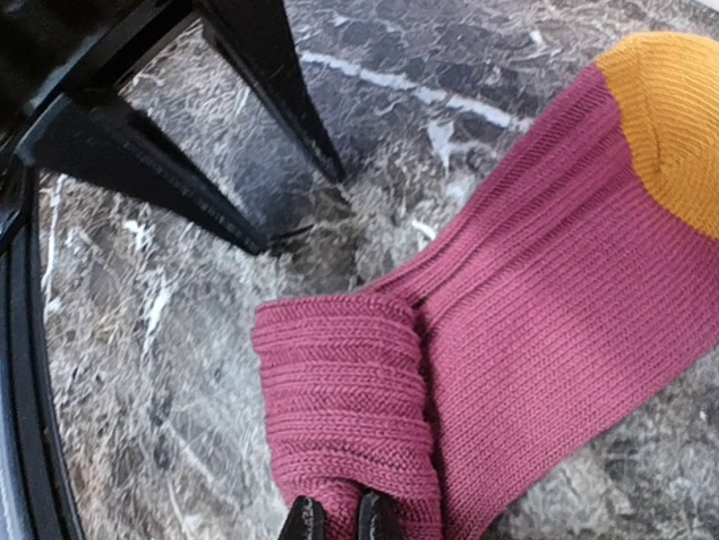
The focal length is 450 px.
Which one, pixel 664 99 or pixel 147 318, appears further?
pixel 147 318

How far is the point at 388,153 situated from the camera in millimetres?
146

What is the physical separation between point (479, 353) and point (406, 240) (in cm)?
4.3

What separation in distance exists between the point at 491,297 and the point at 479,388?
2.2 cm

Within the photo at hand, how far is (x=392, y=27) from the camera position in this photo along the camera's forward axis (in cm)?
17.3

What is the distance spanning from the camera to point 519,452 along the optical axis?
91mm

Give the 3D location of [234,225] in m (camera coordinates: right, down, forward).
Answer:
(-0.037, -0.013, 0.130)

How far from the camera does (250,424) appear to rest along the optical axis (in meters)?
0.129

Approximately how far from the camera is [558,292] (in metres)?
0.099

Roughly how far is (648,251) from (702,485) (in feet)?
0.187

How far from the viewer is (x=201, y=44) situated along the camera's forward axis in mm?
242

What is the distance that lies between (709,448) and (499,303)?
6.4cm

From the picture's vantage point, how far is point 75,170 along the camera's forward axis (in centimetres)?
9.5

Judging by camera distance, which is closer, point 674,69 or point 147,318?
point 674,69

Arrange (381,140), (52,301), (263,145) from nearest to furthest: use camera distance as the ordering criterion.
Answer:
(381,140) < (263,145) < (52,301)

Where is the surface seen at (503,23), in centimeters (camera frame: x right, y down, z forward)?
(5.5, -9.4, 14.9)

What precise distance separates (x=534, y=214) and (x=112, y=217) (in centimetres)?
19.8

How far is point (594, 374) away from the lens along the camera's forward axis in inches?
3.56

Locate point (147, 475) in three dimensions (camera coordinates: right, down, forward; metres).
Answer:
(-0.075, 0.073, 0.137)

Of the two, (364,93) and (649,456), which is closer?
(649,456)

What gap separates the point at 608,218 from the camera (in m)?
0.101

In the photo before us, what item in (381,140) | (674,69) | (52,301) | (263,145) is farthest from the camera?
(52,301)

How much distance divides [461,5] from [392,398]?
0.156 m
